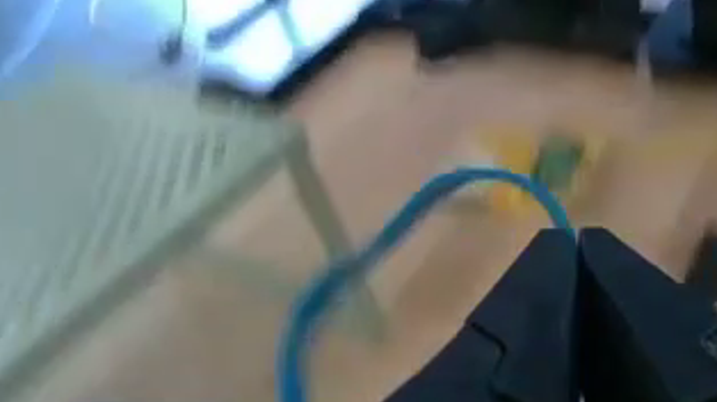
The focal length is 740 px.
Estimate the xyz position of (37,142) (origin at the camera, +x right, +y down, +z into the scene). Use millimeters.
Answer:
(-167, -33, 430)

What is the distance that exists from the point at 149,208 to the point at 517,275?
0.926 ft

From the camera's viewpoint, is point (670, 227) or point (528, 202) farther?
point (528, 202)

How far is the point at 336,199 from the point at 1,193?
23.4 cm

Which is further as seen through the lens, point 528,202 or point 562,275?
point 528,202

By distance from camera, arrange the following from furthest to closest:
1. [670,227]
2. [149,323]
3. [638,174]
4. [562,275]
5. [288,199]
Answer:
[288,199] → [149,323] → [638,174] → [670,227] → [562,275]

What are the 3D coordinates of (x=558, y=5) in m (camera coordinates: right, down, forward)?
(0.107, -0.105, 0.381)

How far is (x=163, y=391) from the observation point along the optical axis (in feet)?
1.568

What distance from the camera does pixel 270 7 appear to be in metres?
3.032

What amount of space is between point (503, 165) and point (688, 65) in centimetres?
17.6

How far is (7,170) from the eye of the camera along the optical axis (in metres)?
0.413

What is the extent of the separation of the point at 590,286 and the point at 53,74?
1.558 ft

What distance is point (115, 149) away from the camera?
15.69 inches

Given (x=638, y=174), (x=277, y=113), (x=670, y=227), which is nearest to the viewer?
(x=670, y=227)

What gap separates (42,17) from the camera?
3.626 m

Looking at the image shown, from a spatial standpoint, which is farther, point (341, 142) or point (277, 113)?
point (277, 113)

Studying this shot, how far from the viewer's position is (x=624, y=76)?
0.583m

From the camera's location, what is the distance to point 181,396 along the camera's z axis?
47.2cm

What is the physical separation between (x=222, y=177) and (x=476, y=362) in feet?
0.962

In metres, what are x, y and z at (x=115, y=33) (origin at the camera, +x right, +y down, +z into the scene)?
(-0.986, -0.703, 3.247)

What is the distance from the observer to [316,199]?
0.387m

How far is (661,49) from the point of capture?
56.2 centimetres

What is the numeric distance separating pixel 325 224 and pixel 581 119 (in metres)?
0.256
